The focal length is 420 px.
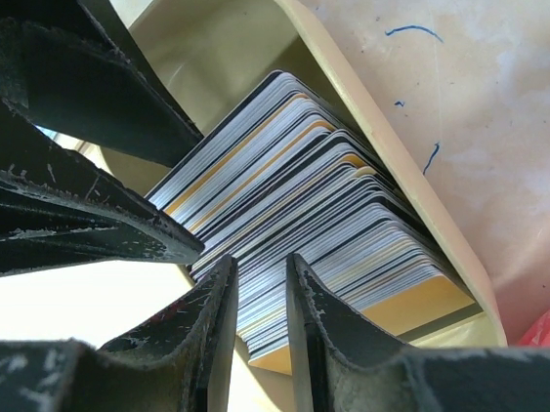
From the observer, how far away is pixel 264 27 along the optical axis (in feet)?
0.56

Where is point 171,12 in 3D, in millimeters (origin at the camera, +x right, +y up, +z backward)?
(-39, 72, -156)

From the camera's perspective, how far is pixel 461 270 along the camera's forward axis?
137mm

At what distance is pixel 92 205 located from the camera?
10.6 centimetres

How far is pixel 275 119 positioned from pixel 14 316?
0.28m

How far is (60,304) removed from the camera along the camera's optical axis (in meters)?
0.29

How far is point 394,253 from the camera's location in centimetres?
14.4

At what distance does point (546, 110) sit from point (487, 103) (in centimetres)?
2.0

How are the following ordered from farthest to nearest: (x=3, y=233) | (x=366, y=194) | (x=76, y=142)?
1. (x=76, y=142)
2. (x=366, y=194)
3. (x=3, y=233)

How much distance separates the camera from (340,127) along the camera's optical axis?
0.14 meters

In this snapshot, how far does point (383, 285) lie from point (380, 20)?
10.2cm

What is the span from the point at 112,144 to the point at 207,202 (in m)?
0.04

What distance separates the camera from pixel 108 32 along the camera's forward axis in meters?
0.12

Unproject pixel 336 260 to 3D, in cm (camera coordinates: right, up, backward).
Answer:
(2.2, -1.9, -15.2)

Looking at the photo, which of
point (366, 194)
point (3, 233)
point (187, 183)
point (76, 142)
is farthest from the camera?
point (76, 142)

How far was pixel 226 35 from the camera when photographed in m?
0.18

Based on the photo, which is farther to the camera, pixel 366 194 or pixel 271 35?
pixel 271 35

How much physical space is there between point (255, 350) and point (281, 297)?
3.2cm

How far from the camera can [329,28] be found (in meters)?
0.17

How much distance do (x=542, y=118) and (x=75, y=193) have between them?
0.519 feet

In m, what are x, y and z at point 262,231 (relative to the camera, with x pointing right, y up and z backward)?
(-0.005, -0.010, -0.159)

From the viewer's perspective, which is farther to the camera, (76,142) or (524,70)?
(76,142)

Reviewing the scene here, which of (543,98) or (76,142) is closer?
(543,98)
